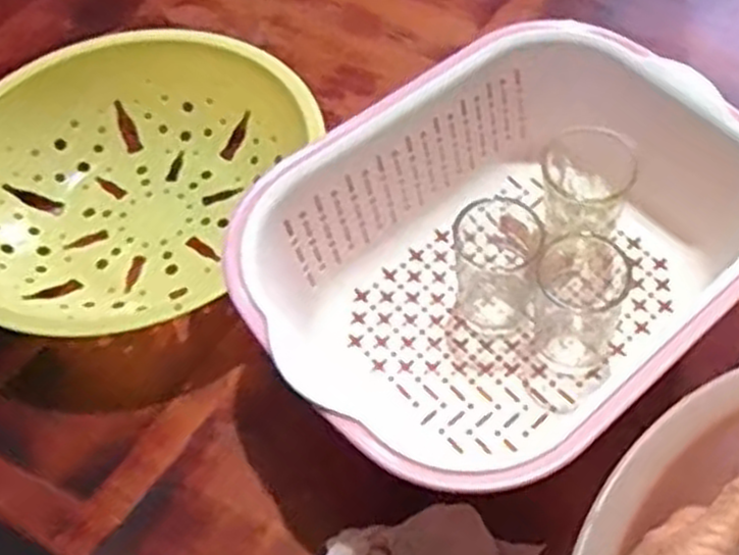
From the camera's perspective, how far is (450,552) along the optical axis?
454 millimetres

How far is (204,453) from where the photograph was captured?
1.690ft

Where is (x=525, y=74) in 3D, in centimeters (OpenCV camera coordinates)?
(10.9, -14.0, 55.1)

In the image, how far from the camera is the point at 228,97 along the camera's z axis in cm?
64.8

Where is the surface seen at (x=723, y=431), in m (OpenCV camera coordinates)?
(0.175, 0.076, 0.388)

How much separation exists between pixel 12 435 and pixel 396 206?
10.85 inches

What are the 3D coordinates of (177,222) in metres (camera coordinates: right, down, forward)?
(-0.133, -0.040, 0.617)

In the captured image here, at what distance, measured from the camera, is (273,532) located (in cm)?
49.6

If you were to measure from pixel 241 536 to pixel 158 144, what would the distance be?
12.25 inches

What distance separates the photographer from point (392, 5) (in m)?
0.73

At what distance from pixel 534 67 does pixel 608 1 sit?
0.22m

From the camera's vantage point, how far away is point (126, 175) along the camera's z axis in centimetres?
65.0

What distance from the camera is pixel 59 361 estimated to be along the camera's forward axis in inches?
22.67

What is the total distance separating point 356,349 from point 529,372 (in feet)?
0.36

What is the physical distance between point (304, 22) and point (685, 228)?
0.39 metres

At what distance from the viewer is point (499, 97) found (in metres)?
0.55

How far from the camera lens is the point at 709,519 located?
31.7cm

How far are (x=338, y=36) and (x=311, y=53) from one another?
1.26 inches
